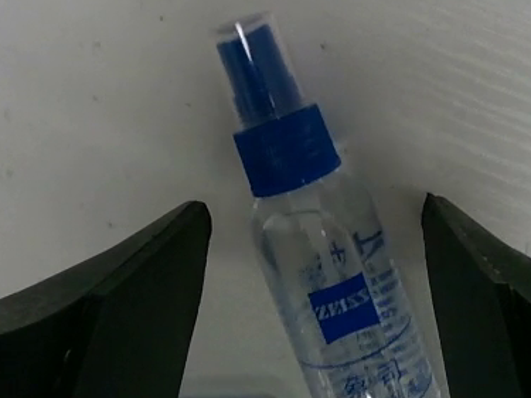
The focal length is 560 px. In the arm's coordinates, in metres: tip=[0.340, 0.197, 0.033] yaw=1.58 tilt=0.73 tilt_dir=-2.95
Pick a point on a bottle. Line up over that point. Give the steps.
Bottle: pixel (326, 275)
Where the gripper would land: (316, 211)
Offset right in the picture ~ 0.006 m
Offset up in the picture ~ -0.011 m
Picture right, in the arm's axes = (cos(yaw), sin(yaw)) = (cos(1.58), sin(1.58)) = (-0.009, 1.000)
Picture up, in the arm's axes = (-sin(yaw), cos(yaw)) = (-1.000, -0.009)
Move = offset right * picture right + offset up * picture up = 0.006 * (-0.009, 1.000) + (-0.011) * (-1.000, -0.009) = (0.011, 0.006) m
Target = tip + move = (0.340, 0.197) + (0.011, 0.006) = (0.351, 0.203) m
Length of the move = sqrt(0.011**2 + 0.006**2) = 0.013 m
Already lined up (within 0.02 m)? 0.013 < 0.02, so yes
